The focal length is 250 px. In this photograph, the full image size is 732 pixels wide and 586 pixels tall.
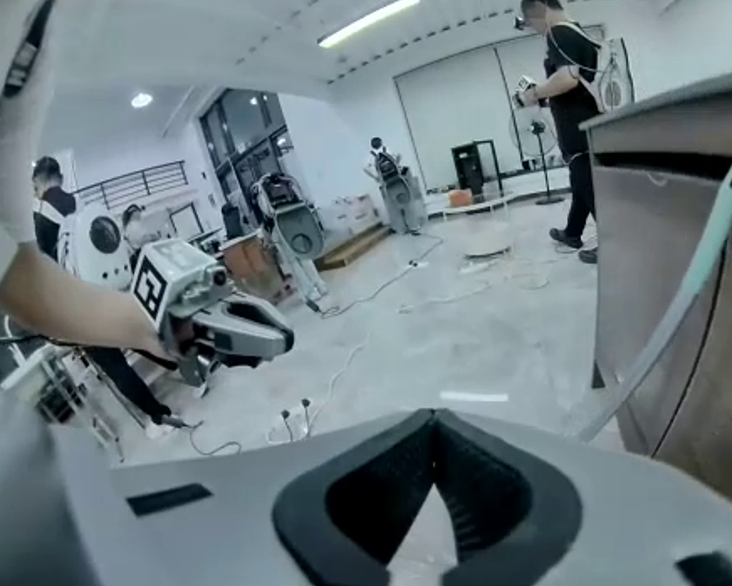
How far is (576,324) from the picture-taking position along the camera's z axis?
845mm

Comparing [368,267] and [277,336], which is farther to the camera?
[368,267]

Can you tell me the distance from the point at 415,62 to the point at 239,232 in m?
4.060

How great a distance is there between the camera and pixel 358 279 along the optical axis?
2.578m

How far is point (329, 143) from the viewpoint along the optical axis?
4.719 meters

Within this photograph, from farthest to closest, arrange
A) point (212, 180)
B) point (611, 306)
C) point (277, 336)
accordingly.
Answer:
point (212, 180) → point (611, 306) → point (277, 336)

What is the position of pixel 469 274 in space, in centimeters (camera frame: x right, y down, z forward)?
(73.7, -13.4, 171.7)

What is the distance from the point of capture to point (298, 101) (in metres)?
4.587

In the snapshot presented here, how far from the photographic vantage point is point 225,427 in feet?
3.968

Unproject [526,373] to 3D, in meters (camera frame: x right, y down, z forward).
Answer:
(0.569, 0.305, 0.777)

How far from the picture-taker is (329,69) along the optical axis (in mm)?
3528

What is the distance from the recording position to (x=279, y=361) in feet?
5.381

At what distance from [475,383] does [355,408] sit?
1.628 feet

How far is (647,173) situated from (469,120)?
4.411 metres

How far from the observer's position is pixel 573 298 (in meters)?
0.996

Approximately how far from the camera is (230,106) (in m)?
5.903

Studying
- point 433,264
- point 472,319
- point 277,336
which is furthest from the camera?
point 433,264

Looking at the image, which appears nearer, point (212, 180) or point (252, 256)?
point (252, 256)

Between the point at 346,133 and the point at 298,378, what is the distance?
464.3cm

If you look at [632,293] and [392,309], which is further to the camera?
[392,309]

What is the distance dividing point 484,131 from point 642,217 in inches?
170.81

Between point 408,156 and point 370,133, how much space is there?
2.860 feet

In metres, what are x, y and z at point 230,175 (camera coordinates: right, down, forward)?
(-4.125, -3.370, 7.052)
